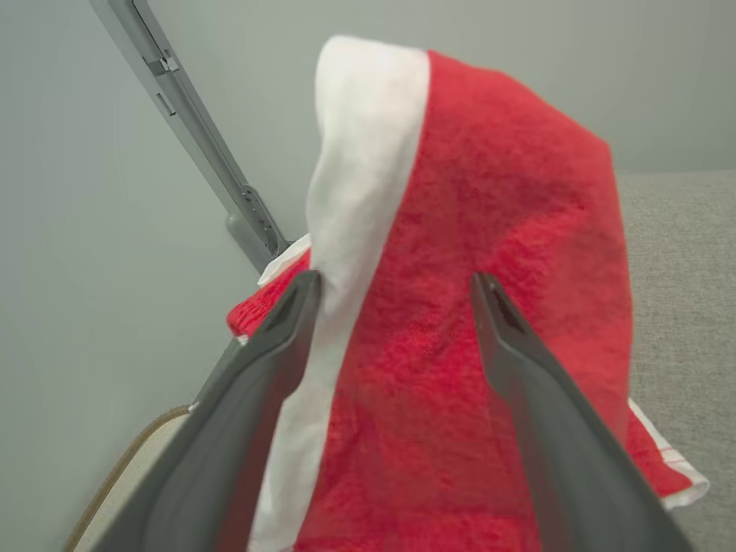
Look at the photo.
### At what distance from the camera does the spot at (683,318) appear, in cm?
I'd estimate 19.7 cm.

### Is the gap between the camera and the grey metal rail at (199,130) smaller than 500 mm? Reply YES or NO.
NO

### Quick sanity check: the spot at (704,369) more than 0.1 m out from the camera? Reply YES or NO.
YES

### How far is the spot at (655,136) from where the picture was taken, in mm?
I'd say 477 mm.

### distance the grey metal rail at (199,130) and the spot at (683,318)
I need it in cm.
69.2 cm

